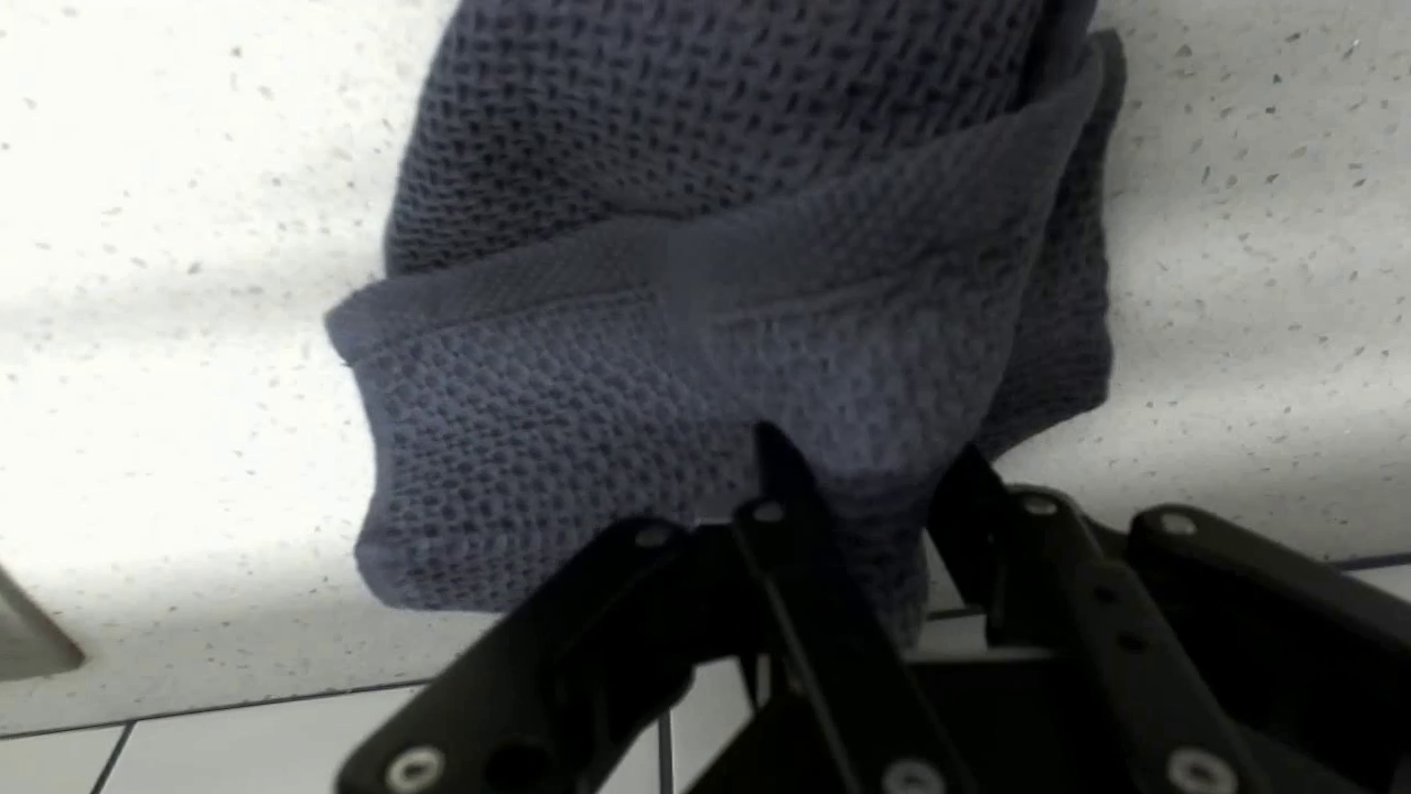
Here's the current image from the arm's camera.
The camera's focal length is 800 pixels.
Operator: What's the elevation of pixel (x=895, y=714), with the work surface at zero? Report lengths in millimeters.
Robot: Its height is 138mm.
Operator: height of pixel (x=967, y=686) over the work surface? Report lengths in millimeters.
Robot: Its height is 130mm.
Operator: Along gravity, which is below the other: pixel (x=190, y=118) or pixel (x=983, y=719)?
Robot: Pixel (x=190, y=118) is lower.
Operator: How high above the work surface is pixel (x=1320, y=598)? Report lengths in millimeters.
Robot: It's 121mm up.
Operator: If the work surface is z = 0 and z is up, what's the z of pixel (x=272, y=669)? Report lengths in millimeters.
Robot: It's 0mm up.
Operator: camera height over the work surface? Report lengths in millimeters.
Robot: It's 178mm up.
